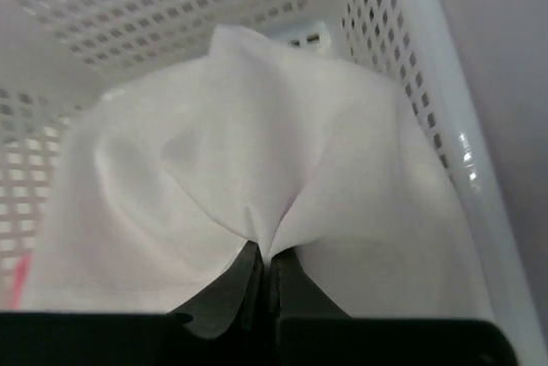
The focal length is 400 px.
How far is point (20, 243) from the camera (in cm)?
22.6
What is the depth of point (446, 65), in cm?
17.4
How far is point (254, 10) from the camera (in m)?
0.268
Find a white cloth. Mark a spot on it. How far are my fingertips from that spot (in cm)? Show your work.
Where the fingertips would meet: pixel (271, 245), depth ≈ 14.9 cm
White cloth: pixel (266, 143), depth ≈ 16.6 cm
Ahead = object depth - fingertip depth = 16.6 - 14.9 = 1.7 cm
Right of the fingertips ≈ -0.3 cm
Down from the fingertips ≈ -4.0 cm
Distance = √(ahead² + right² + down²) = √(1.7² + (-0.3)² + (-4.0)²) = 4.4 cm
